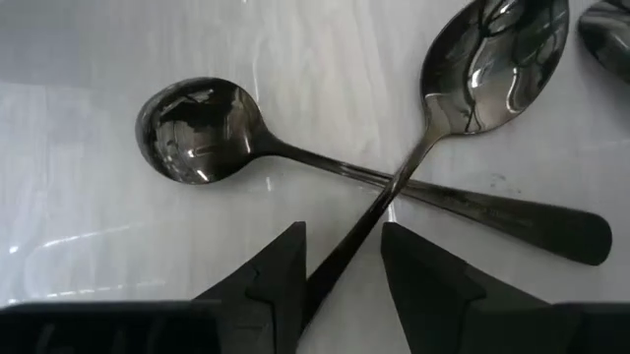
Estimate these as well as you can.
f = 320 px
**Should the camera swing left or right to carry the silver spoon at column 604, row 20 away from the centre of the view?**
left

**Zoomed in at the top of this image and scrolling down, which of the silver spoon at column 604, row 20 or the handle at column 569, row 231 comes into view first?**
the silver spoon

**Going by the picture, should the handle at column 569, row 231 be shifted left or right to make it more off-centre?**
right

